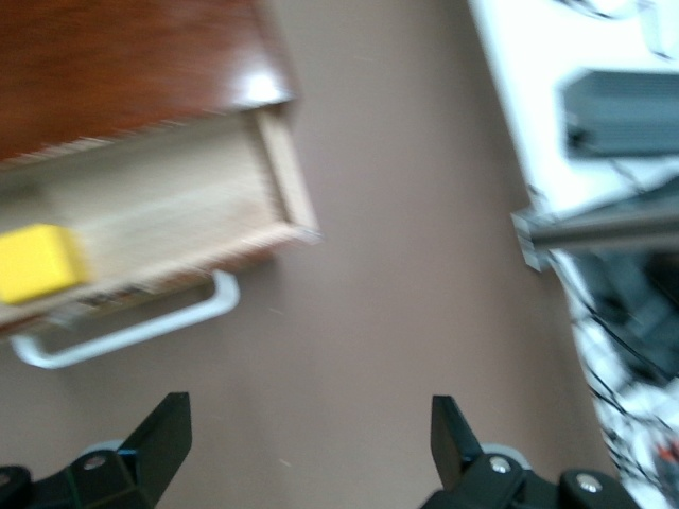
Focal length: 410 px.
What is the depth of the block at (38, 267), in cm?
30.6
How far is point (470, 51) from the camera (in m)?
0.593
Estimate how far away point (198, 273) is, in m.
0.337
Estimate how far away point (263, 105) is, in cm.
32.3
